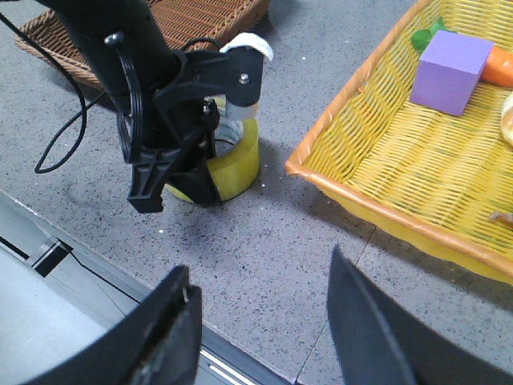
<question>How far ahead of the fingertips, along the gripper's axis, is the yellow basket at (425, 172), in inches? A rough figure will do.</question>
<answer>Approx. 11 in</answer>
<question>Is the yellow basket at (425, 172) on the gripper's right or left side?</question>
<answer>Right</answer>
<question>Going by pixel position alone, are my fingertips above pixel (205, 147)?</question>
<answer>No</answer>
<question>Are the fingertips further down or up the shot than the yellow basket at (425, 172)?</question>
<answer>Down</answer>
